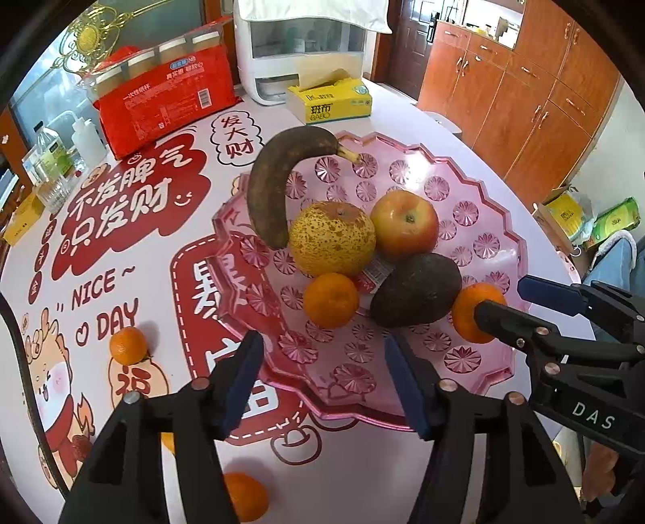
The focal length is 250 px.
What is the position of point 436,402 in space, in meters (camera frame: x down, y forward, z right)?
(0.043, 0.068, 0.038)

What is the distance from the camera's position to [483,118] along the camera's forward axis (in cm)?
120.3

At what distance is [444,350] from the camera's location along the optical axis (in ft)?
0.554

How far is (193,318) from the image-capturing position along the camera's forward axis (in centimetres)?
20.9

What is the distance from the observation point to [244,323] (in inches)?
5.60

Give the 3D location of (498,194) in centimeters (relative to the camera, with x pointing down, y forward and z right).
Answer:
(-13.3, 32.1, 29.6)

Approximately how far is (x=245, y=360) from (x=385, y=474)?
6.61 inches

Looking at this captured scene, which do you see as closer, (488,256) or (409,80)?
(488,256)

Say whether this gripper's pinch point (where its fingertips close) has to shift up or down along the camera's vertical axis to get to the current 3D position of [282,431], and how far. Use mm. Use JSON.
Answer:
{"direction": "down", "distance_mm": 91}

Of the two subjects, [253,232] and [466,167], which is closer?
[253,232]

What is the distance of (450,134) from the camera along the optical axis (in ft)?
1.315

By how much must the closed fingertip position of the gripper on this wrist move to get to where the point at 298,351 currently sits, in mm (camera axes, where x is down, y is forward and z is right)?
(15, 23, -14)

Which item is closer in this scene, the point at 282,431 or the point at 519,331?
the point at 519,331

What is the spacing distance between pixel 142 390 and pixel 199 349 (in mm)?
78

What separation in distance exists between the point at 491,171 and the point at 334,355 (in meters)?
0.431

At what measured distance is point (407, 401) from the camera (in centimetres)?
8.1

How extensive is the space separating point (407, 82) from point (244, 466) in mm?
3252

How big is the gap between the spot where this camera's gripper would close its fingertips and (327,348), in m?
0.043

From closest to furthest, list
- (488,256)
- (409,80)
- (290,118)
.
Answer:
(488,256) → (290,118) → (409,80)

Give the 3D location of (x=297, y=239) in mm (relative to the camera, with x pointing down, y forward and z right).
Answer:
(-26, 188, -18)

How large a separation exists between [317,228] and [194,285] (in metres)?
0.139

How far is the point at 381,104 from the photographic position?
44.2 cm

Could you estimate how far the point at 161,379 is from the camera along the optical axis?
178mm

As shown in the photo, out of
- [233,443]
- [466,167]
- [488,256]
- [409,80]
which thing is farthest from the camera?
[409,80]

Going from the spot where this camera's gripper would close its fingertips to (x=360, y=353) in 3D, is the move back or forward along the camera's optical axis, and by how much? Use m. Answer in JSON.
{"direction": "forward", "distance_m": 0.045}

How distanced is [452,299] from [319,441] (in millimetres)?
153

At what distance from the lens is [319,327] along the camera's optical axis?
18.4cm
